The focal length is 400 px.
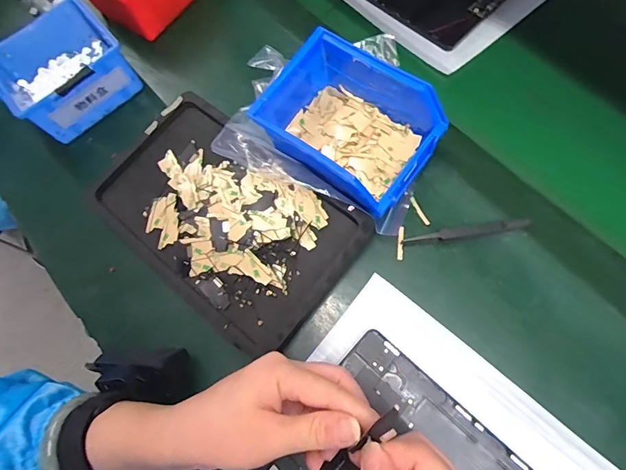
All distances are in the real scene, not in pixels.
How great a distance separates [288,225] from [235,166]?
3.47 inches

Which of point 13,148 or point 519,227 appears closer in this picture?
point 519,227

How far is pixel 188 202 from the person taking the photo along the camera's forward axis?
15.43 inches

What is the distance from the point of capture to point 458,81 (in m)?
0.425

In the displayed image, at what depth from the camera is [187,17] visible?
0.528 metres

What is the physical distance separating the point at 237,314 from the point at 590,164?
1.182 ft

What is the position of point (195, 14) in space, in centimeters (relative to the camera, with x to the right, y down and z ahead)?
(-15.3, -28.6, 52.5)

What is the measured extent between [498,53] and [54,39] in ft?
1.841

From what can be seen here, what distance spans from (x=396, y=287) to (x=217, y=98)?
302mm

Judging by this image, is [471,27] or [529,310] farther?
[471,27]

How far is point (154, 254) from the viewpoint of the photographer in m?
0.393

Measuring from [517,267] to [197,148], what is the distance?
0.329 meters

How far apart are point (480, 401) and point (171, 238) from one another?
306mm

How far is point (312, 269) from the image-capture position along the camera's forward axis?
13.93 inches

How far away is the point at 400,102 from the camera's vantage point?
1.221 feet

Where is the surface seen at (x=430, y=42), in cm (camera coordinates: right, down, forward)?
(13.0, -21.4, 44.8)

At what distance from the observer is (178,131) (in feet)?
1.439

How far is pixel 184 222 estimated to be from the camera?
1.282 ft

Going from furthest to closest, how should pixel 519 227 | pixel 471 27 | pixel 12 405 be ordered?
1. pixel 471 27
2. pixel 519 227
3. pixel 12 405

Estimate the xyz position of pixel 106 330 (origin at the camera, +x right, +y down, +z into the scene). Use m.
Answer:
(-0.197, 0.091, 0.383)

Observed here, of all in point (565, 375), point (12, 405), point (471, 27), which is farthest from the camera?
point (471, 27)

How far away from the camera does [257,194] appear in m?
0.380

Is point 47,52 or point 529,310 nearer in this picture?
point 529,310
